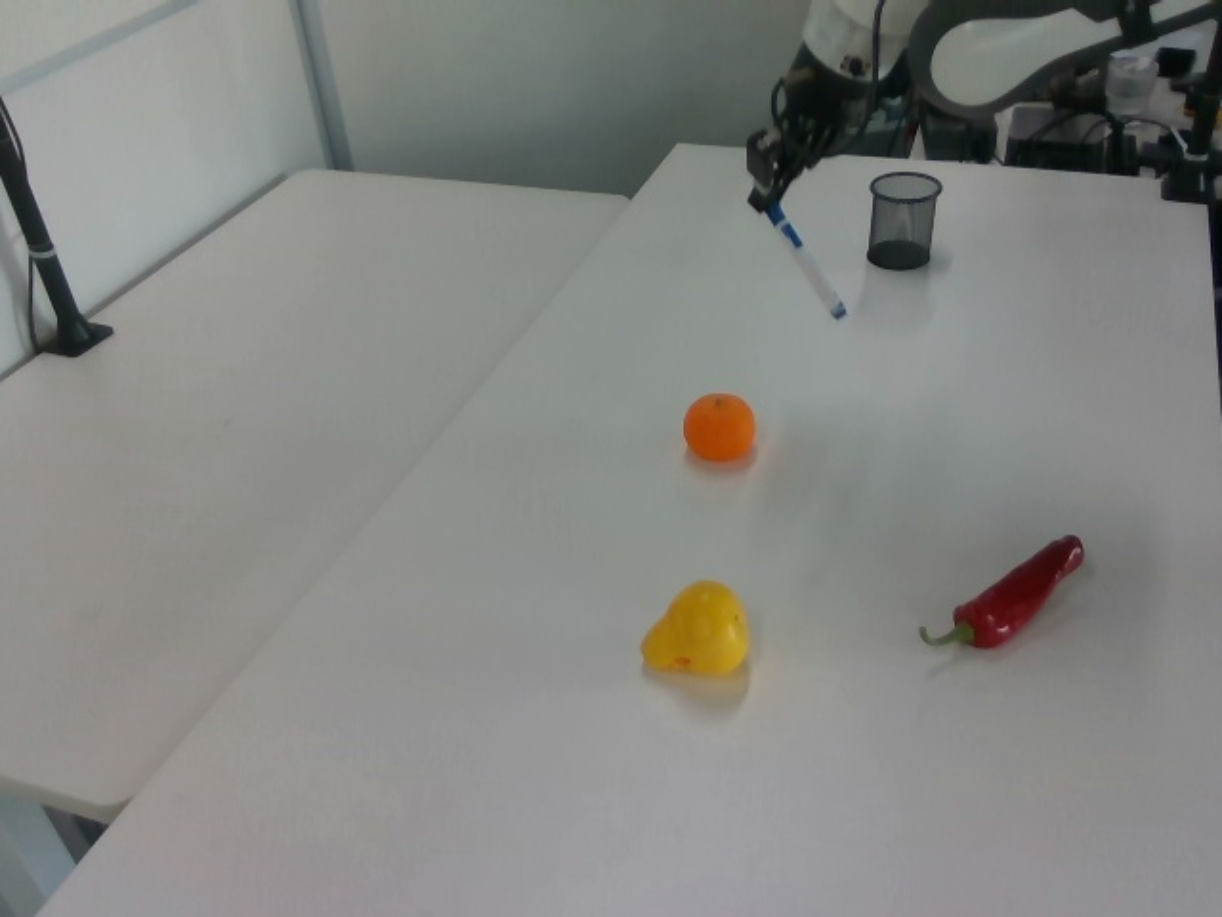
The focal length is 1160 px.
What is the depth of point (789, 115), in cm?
106.2
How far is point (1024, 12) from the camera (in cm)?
84.9
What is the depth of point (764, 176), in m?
1.102
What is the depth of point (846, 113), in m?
1.050
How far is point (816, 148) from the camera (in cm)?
111.6
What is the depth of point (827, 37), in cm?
99.2
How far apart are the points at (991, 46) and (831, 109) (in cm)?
20.0
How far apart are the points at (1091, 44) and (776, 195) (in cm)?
37.3
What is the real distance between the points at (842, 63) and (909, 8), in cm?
6.9
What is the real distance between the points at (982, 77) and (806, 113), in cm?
20.5
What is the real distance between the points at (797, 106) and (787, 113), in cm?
1.3
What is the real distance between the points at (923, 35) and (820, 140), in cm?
21.9
